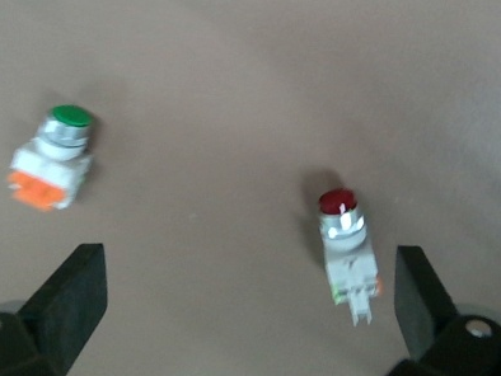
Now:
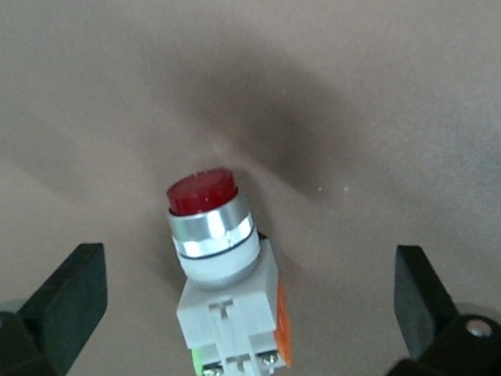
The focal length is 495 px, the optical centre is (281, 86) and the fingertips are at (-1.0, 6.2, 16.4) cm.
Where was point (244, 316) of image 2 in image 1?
[361, 266]
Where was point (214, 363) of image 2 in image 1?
[345, 289]
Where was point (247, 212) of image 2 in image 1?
[361, 213]
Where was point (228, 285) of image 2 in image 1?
[351, 251]
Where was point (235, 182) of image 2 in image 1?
[354, 196]
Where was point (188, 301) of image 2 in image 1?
[331, 259]
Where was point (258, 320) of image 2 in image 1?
[368, 268]
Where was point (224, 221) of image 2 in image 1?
[351, 218]
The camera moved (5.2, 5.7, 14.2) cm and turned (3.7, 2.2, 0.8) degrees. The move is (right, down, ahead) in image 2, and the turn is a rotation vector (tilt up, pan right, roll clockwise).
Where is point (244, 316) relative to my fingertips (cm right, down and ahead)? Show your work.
In image 1: (361, 266)
Lens distortion: small
Without the rotation = (361, 266) rotated by (-3.7, -2.2, -0.8) degrees = (346, 301)
Shift in x = 346 - 244 = 102 px
Pixels from centre = 346 - 281 = 65 px
Depth = (focal length * move right - pixels from centre * move ahead) / shift = (495 * 5.2 - 65 * 14.2) / 102 = (2574 - 923) / 102 = 1651 / 102 = 16.2 cm
Right of the camera = (x - centre x) * depth / focal length = (244 - 281) * 16.2 / 495 = -1.2 cm
Down from the camera = (y - centre y) * depth / focal length = (316 - 86) * 16.2 / 495 = 7.5 cm
From the fingertips = (right, down, depth) - fingertips = (-1.2, 7.5, 16.2) - (-1.0, 6.2, 16.4) = (-0.2, 1.3, -0.2) cm
Between the fingers? maybe
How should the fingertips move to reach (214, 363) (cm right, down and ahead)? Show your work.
In image 1: (345, 289)
Lens distortion: small
Without the rotation = (345, 289) rotated by (-3.7, -2.2, -0.8) degrees = (330, 326)
Shift in x = 330 - 214 = 116 px
Pixels from centre = 330 - 281 = 49 px
Depth = (focal length * move right - pixels from centre * move ahead) / shift = (495 * 5.2 - 49 * 14.2) / 116 = (2574 - 695.8) / 116 = 1878.2 / 116 = 16.2 cm
Right of the camera = (x - centre x) * depth / focal length = (214 - 281) * 16.2 / 495 = -2.2 cm
Down from the camera = (y - centre y) * depth / focal length = (363 - 86) * 16.2 / 495 = 9.1 cm
From the fingertips = (right, down, depth) - fingertips = (-2.2, 9.1, 16.2) - (-1.0, 6.2, 16.4) = (-1.2, 2.9, -0.2) cm
Between the fingers? no
